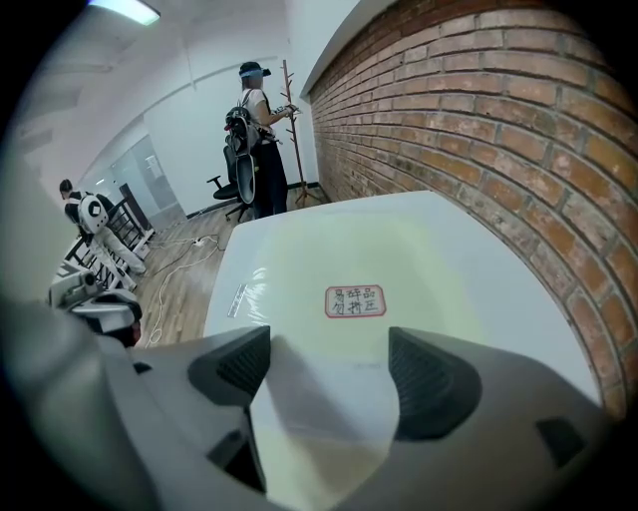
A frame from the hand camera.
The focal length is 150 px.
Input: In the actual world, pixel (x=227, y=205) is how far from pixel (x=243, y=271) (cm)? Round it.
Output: 281 centimeters
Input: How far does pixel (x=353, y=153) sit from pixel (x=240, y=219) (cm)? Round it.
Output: 168 centimeters
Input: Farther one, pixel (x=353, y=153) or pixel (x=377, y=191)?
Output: Pixel (x=353, y=153)
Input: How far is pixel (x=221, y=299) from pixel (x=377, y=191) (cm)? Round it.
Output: 83 centimeters
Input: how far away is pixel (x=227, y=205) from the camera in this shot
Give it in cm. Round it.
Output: 236 centimeters
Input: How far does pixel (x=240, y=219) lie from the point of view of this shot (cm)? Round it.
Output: 189 centimeters
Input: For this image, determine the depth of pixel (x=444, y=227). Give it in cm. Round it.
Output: 26 centimeters
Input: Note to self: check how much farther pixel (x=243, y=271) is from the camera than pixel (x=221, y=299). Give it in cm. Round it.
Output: 4 centimeters
